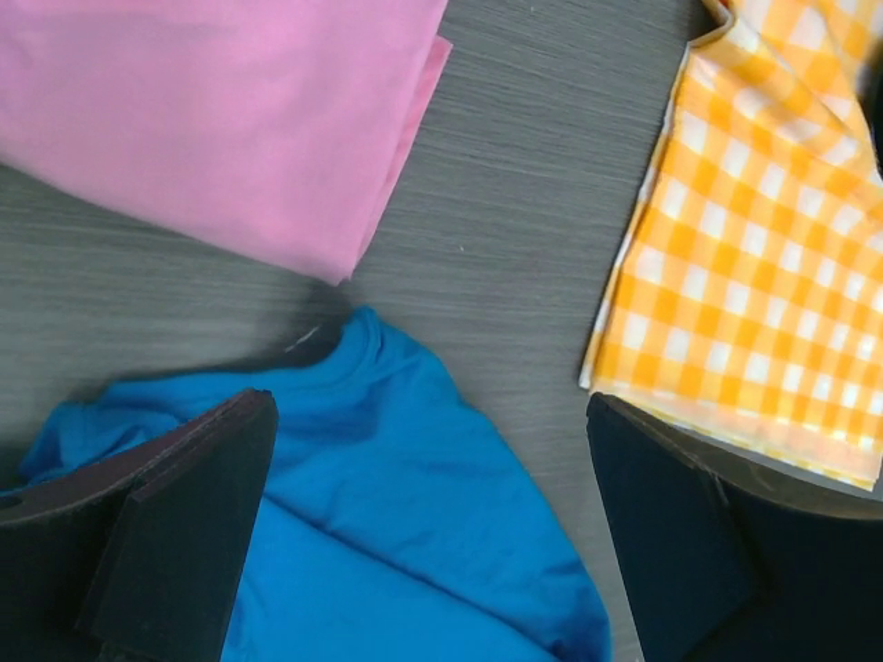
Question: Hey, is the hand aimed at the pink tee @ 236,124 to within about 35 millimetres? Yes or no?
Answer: No.

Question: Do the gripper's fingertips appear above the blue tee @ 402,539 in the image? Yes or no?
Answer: Yes.

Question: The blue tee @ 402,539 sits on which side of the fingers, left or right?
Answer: The answer is left.

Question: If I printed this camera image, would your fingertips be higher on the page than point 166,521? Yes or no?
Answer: Yes.

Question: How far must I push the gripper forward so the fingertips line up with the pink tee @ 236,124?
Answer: I'd say 14.5 centimetres.

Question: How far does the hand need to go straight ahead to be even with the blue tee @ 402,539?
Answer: Approx. 3.8 centimetres.

